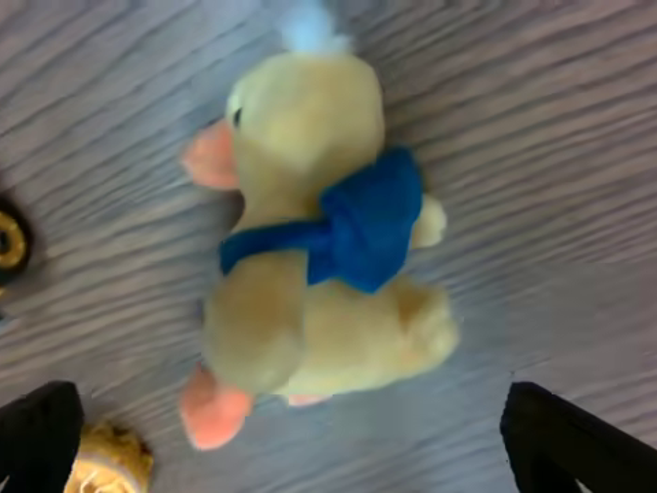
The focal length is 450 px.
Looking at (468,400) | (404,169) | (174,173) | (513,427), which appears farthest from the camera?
(468,400)

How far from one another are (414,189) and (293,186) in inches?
1.46

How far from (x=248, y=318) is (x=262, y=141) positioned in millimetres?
52

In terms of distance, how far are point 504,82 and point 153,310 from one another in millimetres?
169

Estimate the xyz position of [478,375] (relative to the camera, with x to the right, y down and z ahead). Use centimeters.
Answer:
(7.0, 6.1, 21.6)

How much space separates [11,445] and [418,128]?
153 millimetres

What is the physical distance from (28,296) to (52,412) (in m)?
0.134

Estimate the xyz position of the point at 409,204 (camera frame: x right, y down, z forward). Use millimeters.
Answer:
(24, -12, 136)

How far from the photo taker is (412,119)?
16.8cm

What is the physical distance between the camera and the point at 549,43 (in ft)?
0.524

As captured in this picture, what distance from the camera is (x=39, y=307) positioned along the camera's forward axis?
7.51 inches

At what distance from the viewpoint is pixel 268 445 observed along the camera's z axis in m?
0.229

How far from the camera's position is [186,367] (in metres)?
0.208

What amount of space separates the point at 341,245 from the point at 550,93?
10.3cm

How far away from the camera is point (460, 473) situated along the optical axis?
0.794ft

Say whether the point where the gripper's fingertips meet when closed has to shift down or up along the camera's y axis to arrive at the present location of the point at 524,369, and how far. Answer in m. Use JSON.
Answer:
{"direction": "down", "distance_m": 0.023}

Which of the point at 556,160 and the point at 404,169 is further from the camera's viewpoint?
the point at 556,160

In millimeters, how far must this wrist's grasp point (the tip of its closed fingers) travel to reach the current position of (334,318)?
44

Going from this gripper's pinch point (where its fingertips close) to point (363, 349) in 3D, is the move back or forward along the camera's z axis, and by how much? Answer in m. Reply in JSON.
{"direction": "forward", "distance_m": 0.044}

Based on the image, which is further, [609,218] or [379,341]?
[609,218]

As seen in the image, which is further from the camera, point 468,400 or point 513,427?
point 468,400

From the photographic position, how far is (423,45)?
158mm

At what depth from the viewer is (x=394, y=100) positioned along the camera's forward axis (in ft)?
0.540

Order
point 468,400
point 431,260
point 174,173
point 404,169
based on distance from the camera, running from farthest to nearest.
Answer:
1. point 468,400
2. point 431,260
3. point 174,173
4. point 404,169

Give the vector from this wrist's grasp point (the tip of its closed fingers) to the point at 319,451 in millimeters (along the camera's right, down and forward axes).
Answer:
(5, 72, 138)

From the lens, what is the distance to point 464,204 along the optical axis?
7.16 inches

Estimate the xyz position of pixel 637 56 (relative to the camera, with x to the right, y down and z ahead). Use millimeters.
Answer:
(106, -66, 164)
